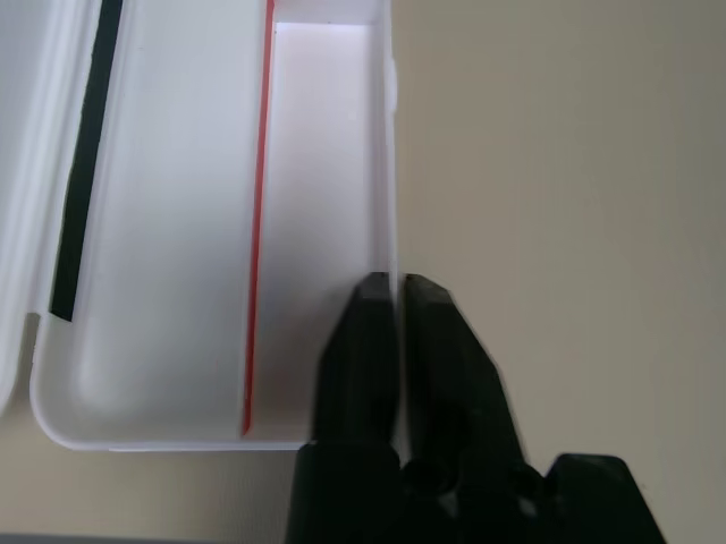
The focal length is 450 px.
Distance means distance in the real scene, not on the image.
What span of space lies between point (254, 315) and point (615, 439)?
0.101 meters

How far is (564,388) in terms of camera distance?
12.2 centimetres

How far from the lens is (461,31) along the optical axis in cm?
14.7

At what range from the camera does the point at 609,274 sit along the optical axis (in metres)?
0.131

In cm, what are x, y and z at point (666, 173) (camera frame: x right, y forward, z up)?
(9.7, 14.1, 3.2)

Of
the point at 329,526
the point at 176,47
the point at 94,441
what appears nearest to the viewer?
the point at 329,526

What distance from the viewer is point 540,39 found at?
0.487 feet

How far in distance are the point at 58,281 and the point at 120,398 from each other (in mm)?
34

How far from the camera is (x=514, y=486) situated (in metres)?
0.062

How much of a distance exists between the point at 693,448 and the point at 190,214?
0.148 metres

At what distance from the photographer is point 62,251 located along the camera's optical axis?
0.114 metres

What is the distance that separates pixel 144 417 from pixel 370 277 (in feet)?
0.206

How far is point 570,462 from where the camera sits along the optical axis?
0.209 ft

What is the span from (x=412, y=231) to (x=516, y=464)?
7.6cm

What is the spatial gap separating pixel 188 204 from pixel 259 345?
1.63 inches

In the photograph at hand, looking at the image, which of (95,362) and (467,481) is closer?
(467,481)

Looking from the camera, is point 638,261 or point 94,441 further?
point 638,261

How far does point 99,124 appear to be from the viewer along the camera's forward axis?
122 mm

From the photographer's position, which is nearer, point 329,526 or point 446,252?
point 329,526

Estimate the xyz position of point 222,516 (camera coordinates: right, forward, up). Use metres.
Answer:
(-0.033, 0.107, -0.058)

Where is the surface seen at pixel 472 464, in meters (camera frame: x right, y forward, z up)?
(0.016, 0.064, -0.027)

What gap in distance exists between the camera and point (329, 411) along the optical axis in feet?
0.239

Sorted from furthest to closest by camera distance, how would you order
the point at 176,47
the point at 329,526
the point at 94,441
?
1. the point at 176,47
2. the point at 94,441
3. the point at 329,526
